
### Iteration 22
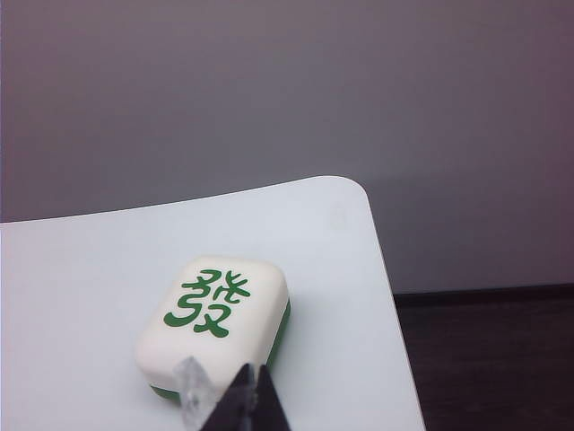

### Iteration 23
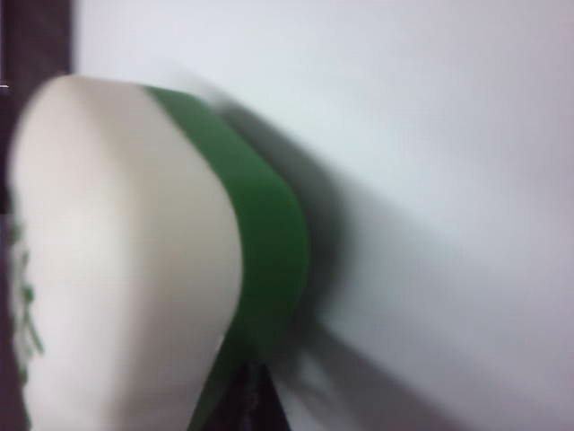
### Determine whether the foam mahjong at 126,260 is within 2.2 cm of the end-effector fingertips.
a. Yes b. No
b. No

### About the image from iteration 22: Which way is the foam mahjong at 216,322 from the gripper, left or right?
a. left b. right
a. left

